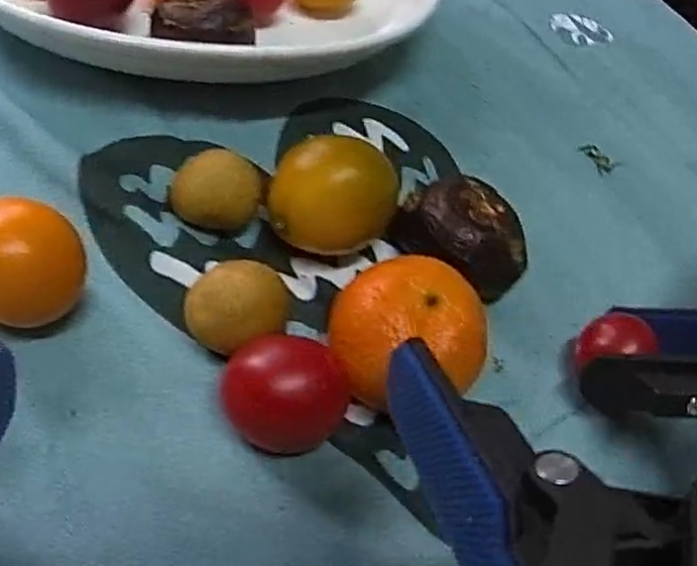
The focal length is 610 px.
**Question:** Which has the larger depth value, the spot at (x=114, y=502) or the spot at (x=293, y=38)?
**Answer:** the spot at (x=293, y=38)

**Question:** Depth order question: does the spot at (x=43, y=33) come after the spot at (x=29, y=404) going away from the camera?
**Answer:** yes

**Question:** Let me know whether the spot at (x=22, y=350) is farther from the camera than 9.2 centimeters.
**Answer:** yes

